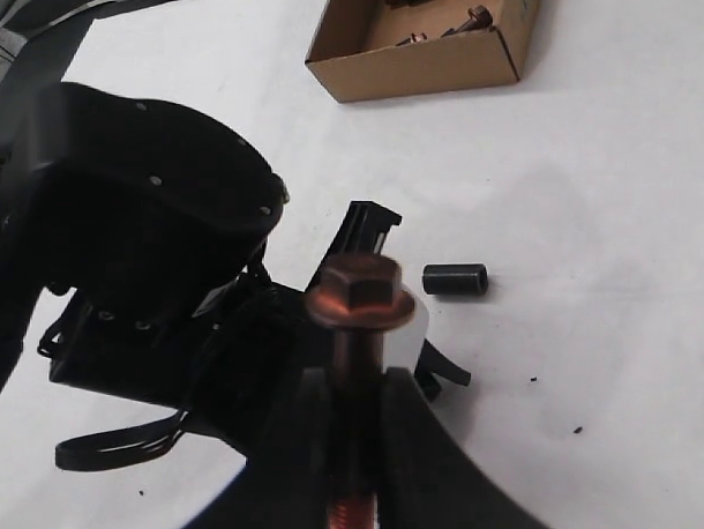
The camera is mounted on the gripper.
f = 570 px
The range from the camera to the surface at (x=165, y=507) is 37 cm.
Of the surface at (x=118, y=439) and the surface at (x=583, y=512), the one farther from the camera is the surface at (x=583, y=512).
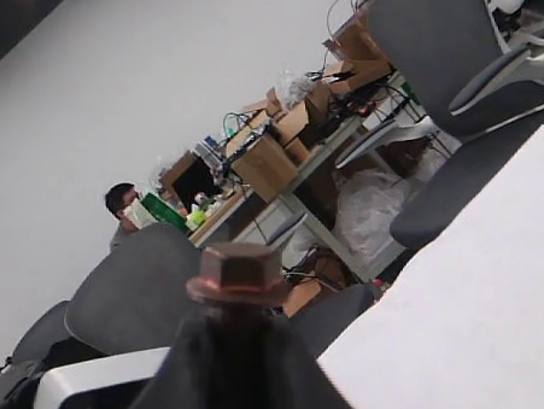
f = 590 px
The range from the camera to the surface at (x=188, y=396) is 9 cm.
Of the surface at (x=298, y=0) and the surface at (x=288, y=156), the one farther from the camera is the surface at (x=298, y=0).
